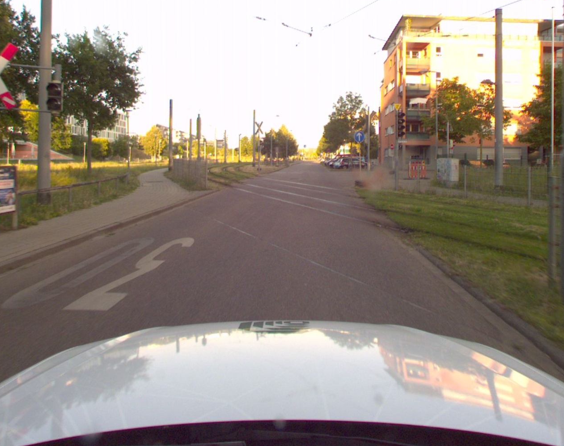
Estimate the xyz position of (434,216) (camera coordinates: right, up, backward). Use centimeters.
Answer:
(375, 21, -1100)

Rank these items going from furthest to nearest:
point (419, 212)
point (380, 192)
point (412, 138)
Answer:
point (412, 138), point (380, 192), point (419, 212)

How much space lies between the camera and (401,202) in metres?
13.7

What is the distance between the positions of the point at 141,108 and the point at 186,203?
20274 millimetres

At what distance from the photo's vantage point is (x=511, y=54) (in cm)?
4754

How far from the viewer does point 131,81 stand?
1139 inches

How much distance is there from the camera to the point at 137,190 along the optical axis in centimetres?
1808

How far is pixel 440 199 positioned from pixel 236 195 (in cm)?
764

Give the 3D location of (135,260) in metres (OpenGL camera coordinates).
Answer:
(-2.20, -0.53, -6.56)

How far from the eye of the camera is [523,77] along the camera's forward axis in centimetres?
4801

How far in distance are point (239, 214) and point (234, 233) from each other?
271 cm

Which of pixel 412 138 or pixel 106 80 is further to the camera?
pixel 412 138

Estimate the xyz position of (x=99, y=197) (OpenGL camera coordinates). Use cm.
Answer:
(-596, 84, -1395)

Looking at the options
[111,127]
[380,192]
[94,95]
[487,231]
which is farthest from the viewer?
[111,127]

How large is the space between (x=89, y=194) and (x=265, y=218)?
278 inches

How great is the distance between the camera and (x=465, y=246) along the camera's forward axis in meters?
7.24

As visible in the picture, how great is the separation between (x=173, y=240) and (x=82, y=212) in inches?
168

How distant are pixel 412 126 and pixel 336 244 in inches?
1813

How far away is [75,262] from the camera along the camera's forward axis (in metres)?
6.48

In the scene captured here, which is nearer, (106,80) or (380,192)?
(380,192)

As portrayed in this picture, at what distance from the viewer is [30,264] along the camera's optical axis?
6411 millimetres

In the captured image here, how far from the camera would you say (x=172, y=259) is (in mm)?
6643

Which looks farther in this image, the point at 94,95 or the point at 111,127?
the point at 111,127
